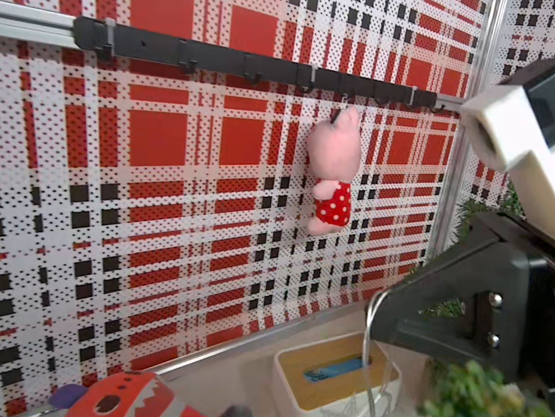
Prompt: From this vantage point, how far off is the point at (544, 22) (inches)?
Response: Estimated at 26.6 in.

Prompt: I'd like the distance from the camera to the wooden lid seen at (334, 390). I need it in inches.
Response: 21.1 in, roughly.

Prompt: Does the point at (270, 120) fall at a range of less than 55 in from the camera? Write 1 for yes and 0 for no.
Response: 1

Prompt: Straight-line distance, the wooden lid seen at (334, 390) to the point at (212, 69) (inches)?
Response: Looks like 17.3 in.

Prompt: How far do you reckon the point at (548, 139) is from the point at (220, 18) (inches)?
Response: That's roughly 18.9 in.

Prompt: Compute the depth of the point at (302, 213) in camera coordinates. I need it in inches.
Response: Roughly 29.0 in.

Prompt: What's the depth of the point at (422, 14) in this frame (inches)?
Response: Roughly 26.7 in.

Prompt: Which one is closer up, the point at (212, 69) or the point at (548, 139)?
Response: That's the point at (548, 139).

